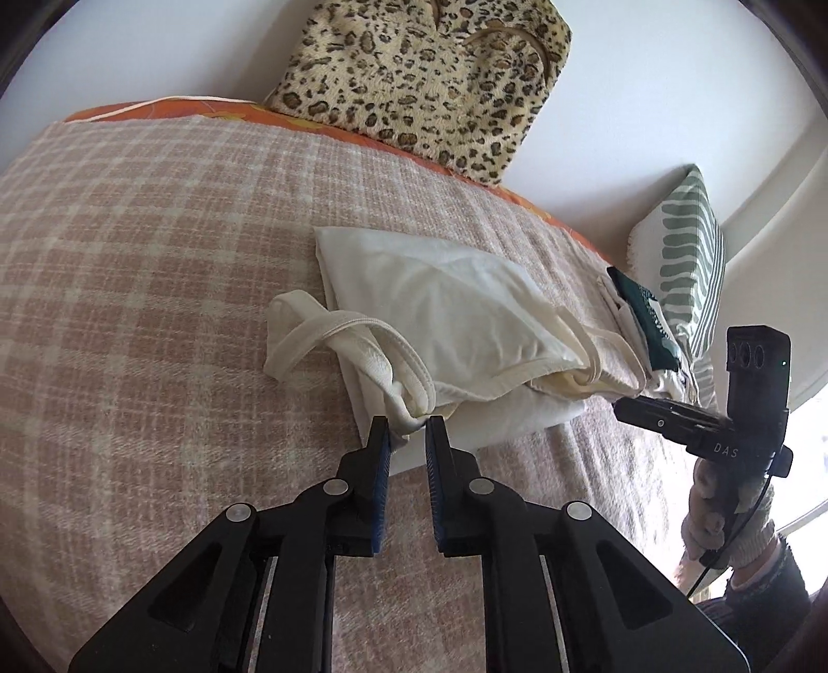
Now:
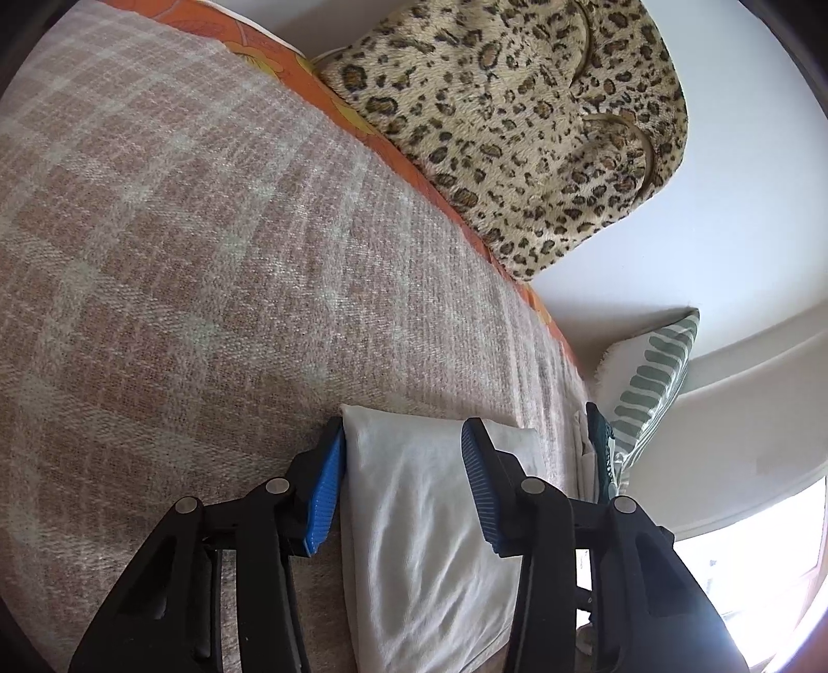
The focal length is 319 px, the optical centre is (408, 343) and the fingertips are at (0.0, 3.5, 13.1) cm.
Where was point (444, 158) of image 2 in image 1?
[376, 120]
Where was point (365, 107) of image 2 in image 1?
[308, 114]
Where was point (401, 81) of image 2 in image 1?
[321, 87]
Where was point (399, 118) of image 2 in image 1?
[332, 110]
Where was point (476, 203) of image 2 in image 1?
[417, 139]
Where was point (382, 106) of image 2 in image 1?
[318, 108]
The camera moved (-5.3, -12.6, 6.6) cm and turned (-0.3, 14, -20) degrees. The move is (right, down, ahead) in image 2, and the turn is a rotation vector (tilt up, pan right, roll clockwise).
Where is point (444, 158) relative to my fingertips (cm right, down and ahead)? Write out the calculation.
Match in image 1: (376, 120)
Lens distortion: too large to triangulate
Depth by eye ≈ 26.3 cm
Right of the camera ≈ 3.4 cm
Down from the camera ≈ -17.4 cm
Offset = (right, down, depth) - fingertips = (3.4, -17.4, 26.3) - (0.0, 3.5, 13.1) = (3.4, -20.9, 13.2) cm
Would the fingertips close on that exact spot? no
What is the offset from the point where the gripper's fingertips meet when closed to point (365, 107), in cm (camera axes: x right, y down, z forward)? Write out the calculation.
Match in image 1: (308, 114)
Lens distortion: too large to triangulate
Depth by eye ≈ 21.7 cm
Right of the camera ≈ -3.7 cm
Down from the camera ≈ -20.2 cm
Offset = (right, down, depth) - fingertips = (-3.7, -20.2, 21.7) - (0.0, 3.5, 13.1) = (-3.7, -23.7, 8.6) cm
Would the fingertips close on that exact spot? no
